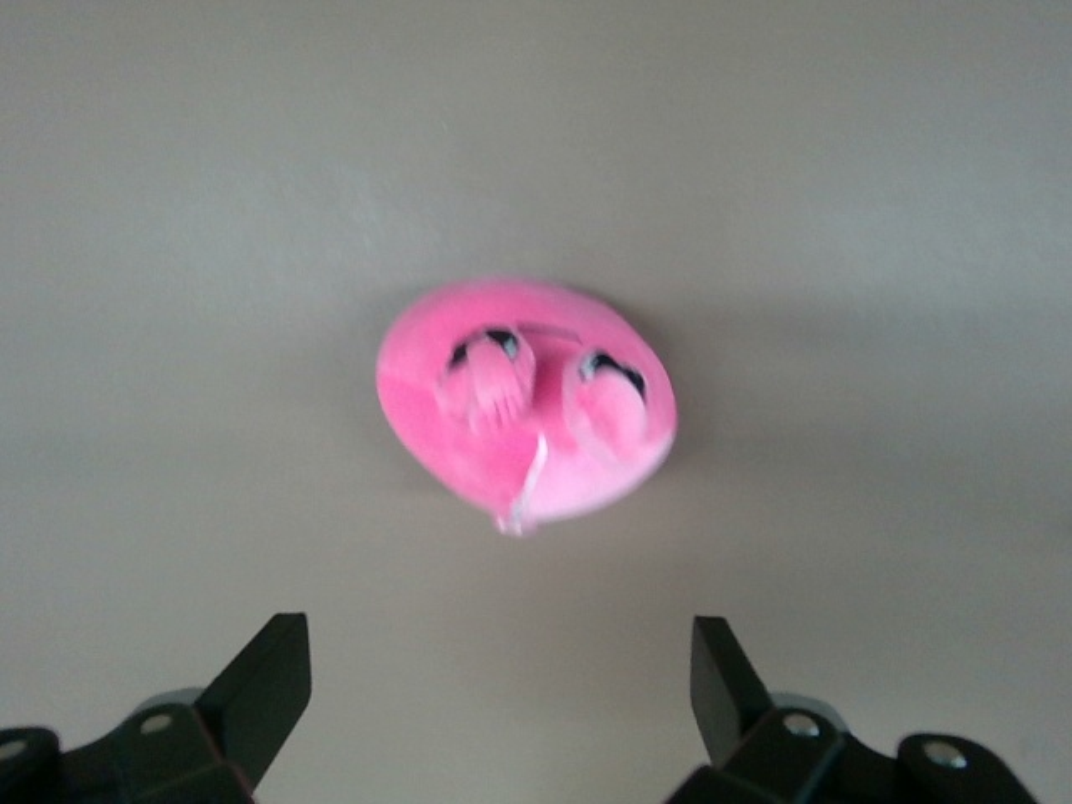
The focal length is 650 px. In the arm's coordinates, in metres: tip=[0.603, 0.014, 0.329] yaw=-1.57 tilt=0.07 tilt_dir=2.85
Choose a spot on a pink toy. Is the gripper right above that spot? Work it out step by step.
Pink toy: pixel (520, 386)
Spot straight below the gripper: (529, 467)
Offset right in the image ≈ -0.003 m
Offset up in the image ≈ 0.049 m
Image right, in the arm's axes = (cos(yaw), sin(yaw)) = (cos(-1.57), sin(-1.57)) = (0.001, -1.000)
Image up, in the arm's axes = (-sin(yaw), cos(yaw)) = (1.000, 0.001)
Move = offset right · image right + offset up · image up = -0.003 · (0.001, -1.000) + 0.049 · (1.000, 0.001) = (0.049, 0.003) m
Target = tip + move = (0.603, 0.014) + (0.049, 0.003) = (0.652, 0.017) m
Length of the move = √(0.049² + 0.003²) = 0.049 m
Lined up (within 0.02 m)? 0.049 ≥ 0.02, so no
